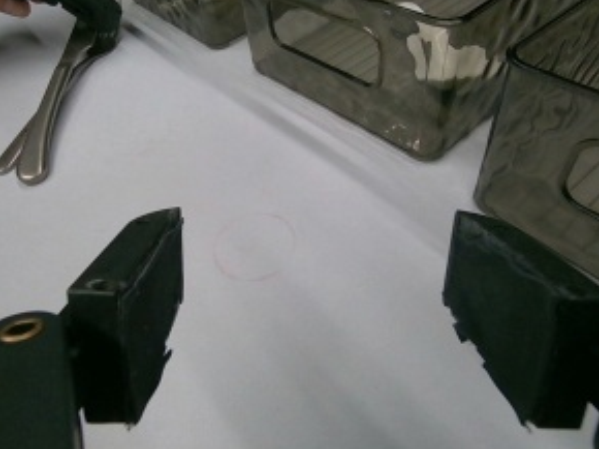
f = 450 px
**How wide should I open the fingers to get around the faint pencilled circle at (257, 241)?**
roughly 0.038 m

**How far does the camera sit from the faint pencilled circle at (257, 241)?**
Depth: 0.215 m.

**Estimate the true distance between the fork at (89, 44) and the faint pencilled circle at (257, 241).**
Close to 0.240 m.

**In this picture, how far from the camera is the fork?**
About 0.351 m from the camera.

